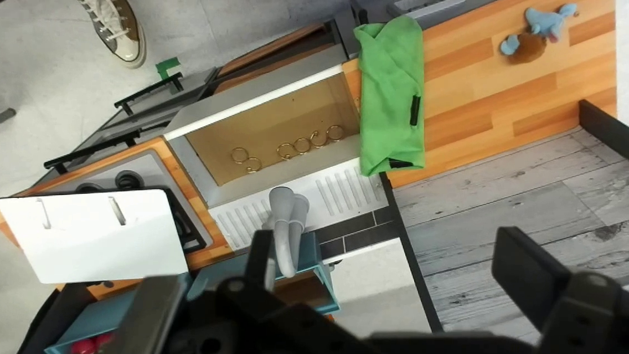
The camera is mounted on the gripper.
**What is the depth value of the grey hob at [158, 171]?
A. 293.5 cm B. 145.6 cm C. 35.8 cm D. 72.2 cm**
D

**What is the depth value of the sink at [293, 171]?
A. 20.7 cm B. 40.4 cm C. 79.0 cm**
C

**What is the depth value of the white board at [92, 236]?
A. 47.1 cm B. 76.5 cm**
B

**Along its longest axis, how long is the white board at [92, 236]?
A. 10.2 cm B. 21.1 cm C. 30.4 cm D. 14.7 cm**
C

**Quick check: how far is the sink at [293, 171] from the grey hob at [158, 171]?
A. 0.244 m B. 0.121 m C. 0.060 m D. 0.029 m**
A

